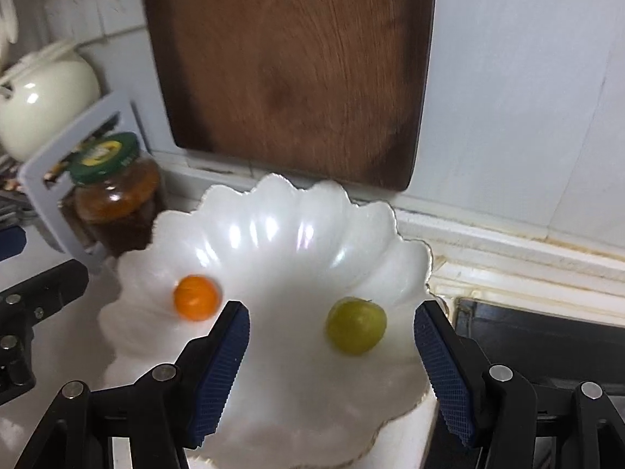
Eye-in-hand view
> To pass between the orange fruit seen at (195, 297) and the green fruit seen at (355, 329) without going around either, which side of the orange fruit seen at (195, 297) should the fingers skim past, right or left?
right
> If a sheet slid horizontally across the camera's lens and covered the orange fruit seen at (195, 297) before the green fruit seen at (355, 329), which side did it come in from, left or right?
left
